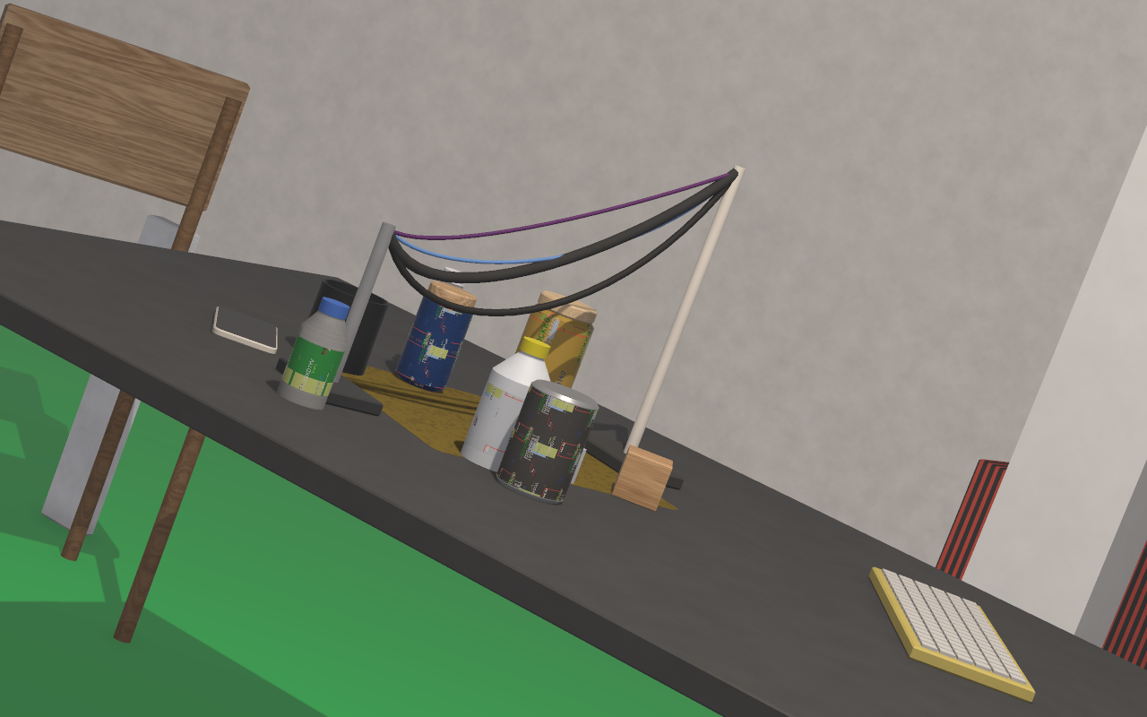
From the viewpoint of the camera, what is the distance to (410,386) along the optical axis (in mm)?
3215

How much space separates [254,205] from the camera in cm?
711.4

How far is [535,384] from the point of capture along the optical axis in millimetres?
2846

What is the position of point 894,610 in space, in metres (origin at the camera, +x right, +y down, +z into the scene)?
(0.333, 0.262, 2.914)

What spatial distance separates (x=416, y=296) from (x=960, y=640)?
13.776ft

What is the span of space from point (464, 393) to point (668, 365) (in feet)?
0.85

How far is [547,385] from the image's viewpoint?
2849 millimetres

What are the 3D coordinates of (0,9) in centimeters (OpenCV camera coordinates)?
(-150.2, -91.5, 736.0)

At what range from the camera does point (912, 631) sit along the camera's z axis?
283.1 centimetres

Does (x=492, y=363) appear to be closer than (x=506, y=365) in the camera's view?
No

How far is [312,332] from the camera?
2858mm

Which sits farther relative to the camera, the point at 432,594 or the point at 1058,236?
the point at 1058,236

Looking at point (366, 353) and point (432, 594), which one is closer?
point (366, 353)

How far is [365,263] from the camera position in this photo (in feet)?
23.00

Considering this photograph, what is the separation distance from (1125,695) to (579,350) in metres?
0.73

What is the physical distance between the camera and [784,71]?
6640mm

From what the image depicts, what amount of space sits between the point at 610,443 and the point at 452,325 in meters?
0.23
